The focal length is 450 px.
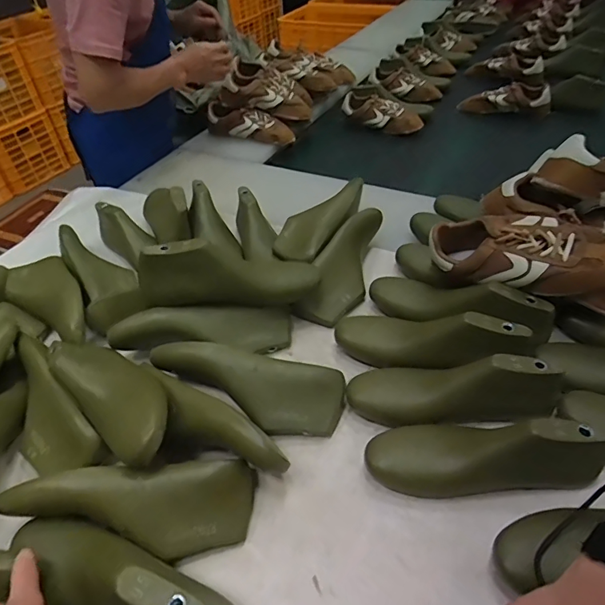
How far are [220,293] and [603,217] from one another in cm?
57.5

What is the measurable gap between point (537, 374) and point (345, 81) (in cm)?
125.8

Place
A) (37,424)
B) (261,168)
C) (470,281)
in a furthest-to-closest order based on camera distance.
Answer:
(261,168) > (470,281) > (37,424)

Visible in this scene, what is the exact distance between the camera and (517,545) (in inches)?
17.75

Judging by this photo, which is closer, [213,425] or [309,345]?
[213,425]

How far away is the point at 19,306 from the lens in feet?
2.37

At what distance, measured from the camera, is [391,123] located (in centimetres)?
134.5

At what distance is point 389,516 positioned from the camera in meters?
0.51

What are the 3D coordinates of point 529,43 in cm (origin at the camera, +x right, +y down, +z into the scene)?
(92.3, -105.6, 183.9)

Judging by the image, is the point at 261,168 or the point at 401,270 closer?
the point at 401,270

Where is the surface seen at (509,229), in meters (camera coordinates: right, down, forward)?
(0.284, -0.101, 0.619)

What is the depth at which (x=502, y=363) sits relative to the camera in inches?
21.02

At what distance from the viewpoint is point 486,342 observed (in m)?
0.58

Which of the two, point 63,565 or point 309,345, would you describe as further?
point 309,345

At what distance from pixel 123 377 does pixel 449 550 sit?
427 mm

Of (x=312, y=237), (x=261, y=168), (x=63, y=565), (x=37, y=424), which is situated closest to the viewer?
(x=63, y=565)

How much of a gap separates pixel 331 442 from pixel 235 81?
1.02m

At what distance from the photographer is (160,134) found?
1.25 m

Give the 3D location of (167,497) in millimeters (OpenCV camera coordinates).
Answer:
(-143, 207, 479)

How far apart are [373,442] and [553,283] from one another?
12.63 inches

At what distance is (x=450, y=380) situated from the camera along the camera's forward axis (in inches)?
21.87

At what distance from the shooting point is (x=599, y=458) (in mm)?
526

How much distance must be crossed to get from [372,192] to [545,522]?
0.73 m
